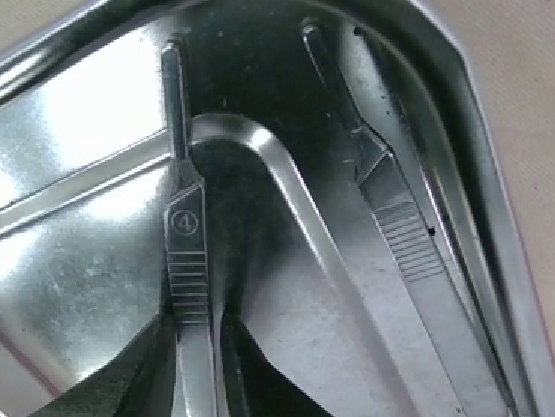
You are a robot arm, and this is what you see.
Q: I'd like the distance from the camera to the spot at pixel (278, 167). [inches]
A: Approx. 4.9 in.
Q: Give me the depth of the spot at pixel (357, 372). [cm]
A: Approx. 15.7 cm.
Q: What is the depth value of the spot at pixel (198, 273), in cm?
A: Approx. 13.7 cm.
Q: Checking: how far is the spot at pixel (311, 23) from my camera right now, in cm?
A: Approx. 10.9 cm.
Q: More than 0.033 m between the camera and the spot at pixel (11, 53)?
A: Yes.
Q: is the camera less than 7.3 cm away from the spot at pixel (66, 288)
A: No.
